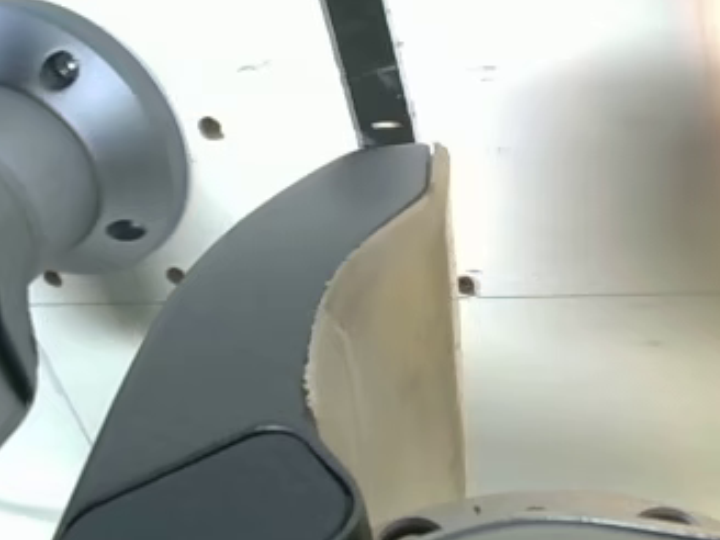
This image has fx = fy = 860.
**Question:** Please compare point (203, 159) and point (448, 75) and say which is nearer to the camera.
**Answer:** point (448, 75)

**Question:** Estimate the distance between the camera and point (66, 12). A rough figure will do. Don't use digits.
**Answer:** twenty-nine centimetres

**Question:** How far is it from point (407, 102) over to point (527, 137)? A rough figure will do. Don't use digits.
**Answer:** four centimetres

**Question:** How far away does point (527, 137) sit from the point where this was shot? A rough figure will do. Don't use digits.
**Answer:** twenty-seven centimetres

**Question:** From this vantage point, how far off is point (407, 102)? A rough figure will do. Don't use digits.
**Answer:** twenty-seven centimetres

**Question:** I'd like to know the distance between point (448, 75) and point (433, 97). A rough figure will do. Don't use digits.
**Answer:** one centimetre

**Question:** Compute the depth of point (319, 75) in camera coordinates. A rough figure will do. Don't use digits.
**Answer:** twenty-eight centimetres

**Question:** how about point (433, 97), is it farther than 10 centimetres from the camera
Yes or no?
**Answer:** yes

